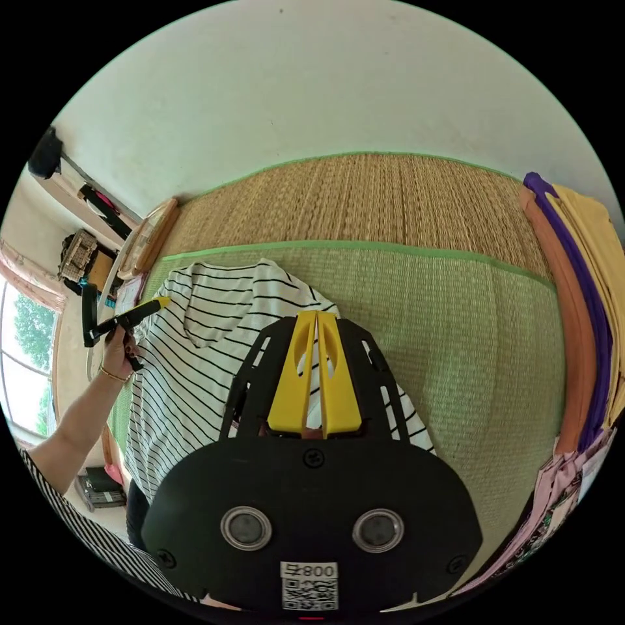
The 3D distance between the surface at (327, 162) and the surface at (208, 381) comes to 0.47 meters.
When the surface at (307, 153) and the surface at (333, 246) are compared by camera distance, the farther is the surface at (307, 153).
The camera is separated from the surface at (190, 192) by 0.47 meters.
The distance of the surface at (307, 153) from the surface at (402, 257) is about 0.35 meters.
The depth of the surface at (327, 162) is 0.31 meters.
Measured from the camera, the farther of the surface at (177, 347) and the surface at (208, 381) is the surface at (177, 347).
